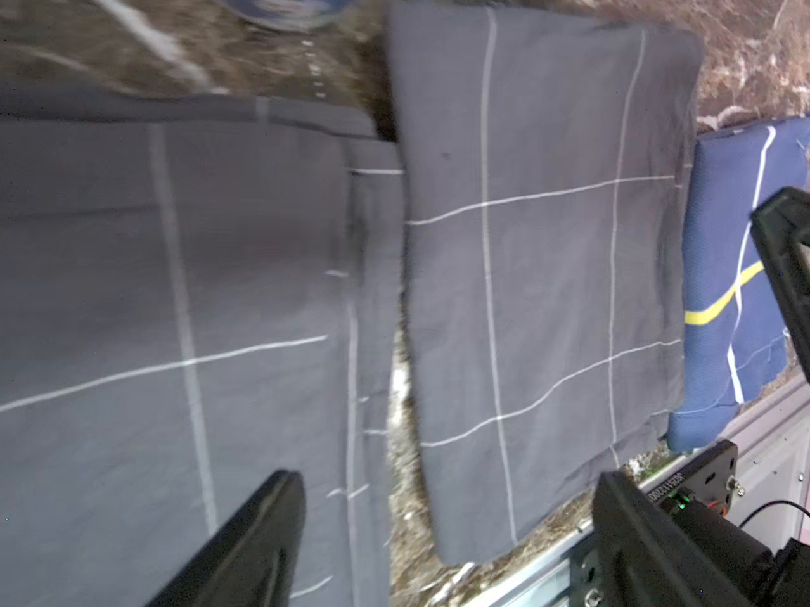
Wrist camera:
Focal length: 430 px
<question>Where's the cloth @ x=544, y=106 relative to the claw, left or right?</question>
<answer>right</answer>
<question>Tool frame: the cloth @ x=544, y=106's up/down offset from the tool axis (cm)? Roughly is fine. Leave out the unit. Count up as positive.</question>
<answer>5</answer>
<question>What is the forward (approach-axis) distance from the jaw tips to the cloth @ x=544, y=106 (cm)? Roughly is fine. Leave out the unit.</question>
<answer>14</answer>
